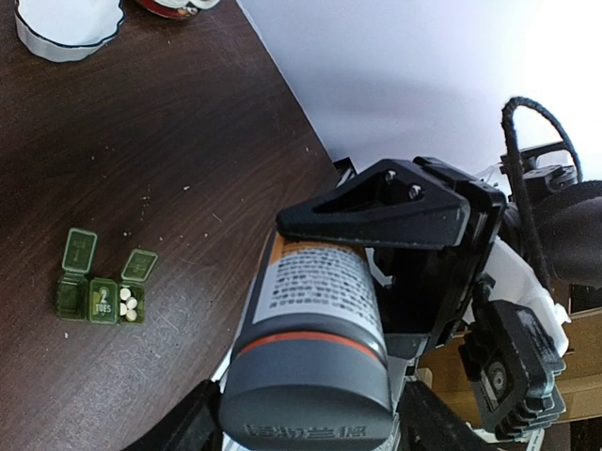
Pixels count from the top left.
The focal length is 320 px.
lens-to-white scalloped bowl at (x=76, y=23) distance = 252 mm.
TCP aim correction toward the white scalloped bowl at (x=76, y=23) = Left by 285 mm, up by 216 mm.
